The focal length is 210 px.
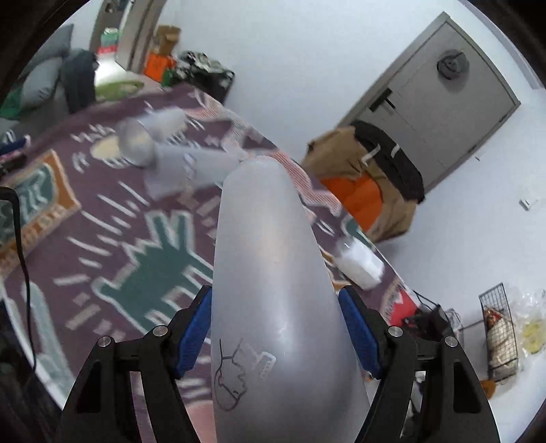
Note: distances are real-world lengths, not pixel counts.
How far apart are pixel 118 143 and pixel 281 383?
1.465ft

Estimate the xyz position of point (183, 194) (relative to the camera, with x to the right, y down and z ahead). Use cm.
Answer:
(-15.2, -6.6, 31.9)

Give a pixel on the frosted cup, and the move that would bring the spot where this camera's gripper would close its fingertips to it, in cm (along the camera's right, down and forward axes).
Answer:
(270, 272), offset (-0.4, -1.9, -3.1)

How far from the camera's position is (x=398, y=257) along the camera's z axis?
47.46 inches

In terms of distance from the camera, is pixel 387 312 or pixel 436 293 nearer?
pixel 387 312

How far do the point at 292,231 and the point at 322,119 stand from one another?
5.389 ft

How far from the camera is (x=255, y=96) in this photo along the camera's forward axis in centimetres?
155.3

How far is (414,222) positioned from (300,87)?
1.343 meters

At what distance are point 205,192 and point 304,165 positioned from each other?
2.540 ft

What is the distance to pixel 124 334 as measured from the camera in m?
0.177

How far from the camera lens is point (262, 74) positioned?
4.562 feet

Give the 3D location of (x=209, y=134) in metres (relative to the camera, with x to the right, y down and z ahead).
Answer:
(-0.154, -0.229, 0.428)

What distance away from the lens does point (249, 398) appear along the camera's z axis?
0.060m

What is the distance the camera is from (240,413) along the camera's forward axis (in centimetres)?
5.7

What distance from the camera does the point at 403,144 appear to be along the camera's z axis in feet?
4.140

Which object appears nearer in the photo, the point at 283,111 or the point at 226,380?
the point at 226,380

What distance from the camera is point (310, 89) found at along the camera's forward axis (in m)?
1.333

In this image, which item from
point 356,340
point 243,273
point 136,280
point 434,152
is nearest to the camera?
point 356,340

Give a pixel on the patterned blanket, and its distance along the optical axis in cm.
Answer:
[112, 245], 21.9 cm
